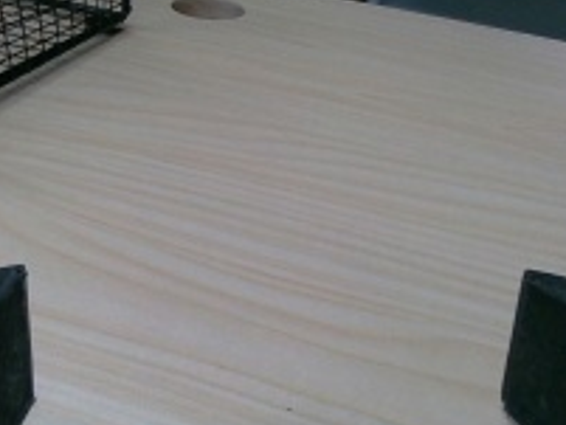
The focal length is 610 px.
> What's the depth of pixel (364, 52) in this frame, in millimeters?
373
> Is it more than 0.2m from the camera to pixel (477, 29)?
Yes
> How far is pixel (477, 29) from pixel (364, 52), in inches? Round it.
4
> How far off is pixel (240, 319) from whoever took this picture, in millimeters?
178
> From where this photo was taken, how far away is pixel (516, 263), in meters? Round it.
0.22
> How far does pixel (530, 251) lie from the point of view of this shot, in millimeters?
229
